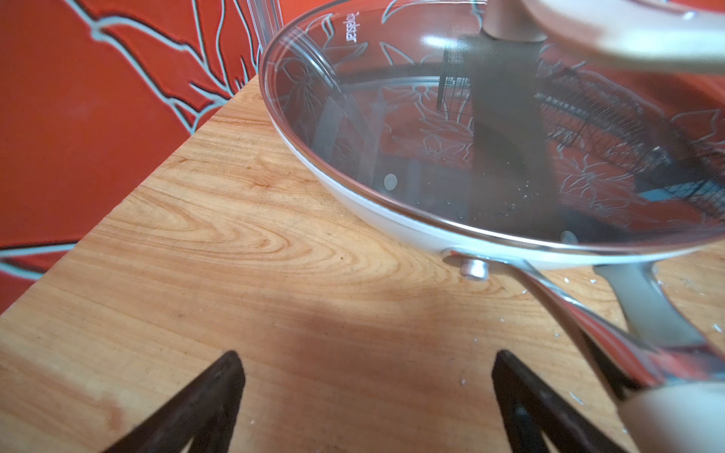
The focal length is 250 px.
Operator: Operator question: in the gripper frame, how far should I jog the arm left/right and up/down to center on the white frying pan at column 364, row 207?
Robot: Move 0.1 centimetres left and 4.5 centimetres up.
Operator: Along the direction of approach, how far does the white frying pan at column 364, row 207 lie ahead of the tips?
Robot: I'd say 3.2 centimetres.
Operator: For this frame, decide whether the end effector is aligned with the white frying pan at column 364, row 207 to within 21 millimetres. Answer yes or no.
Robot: no
